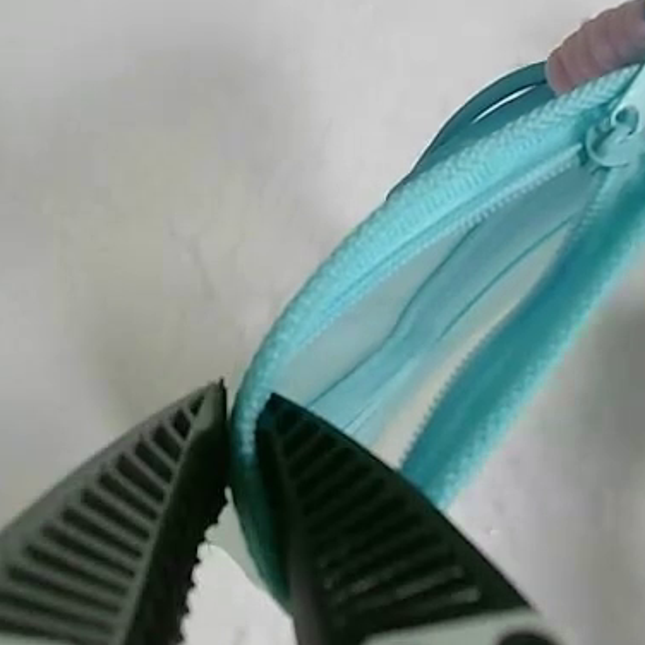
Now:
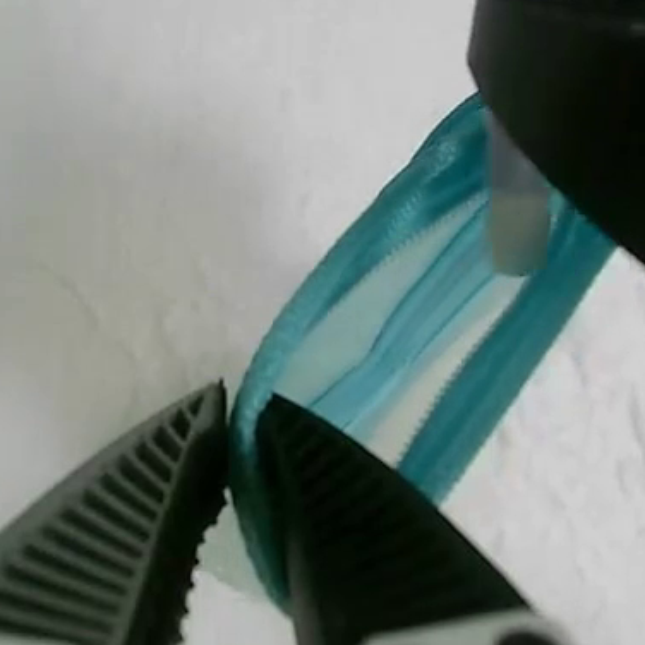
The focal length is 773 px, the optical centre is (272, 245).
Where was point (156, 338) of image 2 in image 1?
[261, 314]
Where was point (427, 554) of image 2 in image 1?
on the gripper
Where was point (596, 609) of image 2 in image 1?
out of view
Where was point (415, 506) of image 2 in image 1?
on the gripper
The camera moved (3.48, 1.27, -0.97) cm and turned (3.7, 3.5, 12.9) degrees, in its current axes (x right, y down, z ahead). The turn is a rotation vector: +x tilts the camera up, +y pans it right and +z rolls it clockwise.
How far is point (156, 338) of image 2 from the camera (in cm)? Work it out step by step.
Same point in image 1: (261, 314)
Lens distortion: small
With the camera's turn undone = (261, 314) rotated by (-3.7, -3.5, -12.9) degrees = (235, 371)
Parallax in x = 235 − 156 = 79 px
Pixels from centre = 235 − 272 = -37 px
Depth = (focal length × move right − pixels from centre × move ahead) ÷ parallax = (773 × 3.48 − (-37) × (-0.97)) ÷ 79 = (2690.04 − 35.89) ÷ 79 = 2654.15 ÷ 79 = 33.6 cm
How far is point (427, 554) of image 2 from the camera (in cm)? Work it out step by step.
Same point in image 1: it moves with the camera, so can't triangulate
Estimated depth ≈ 9.1 cm
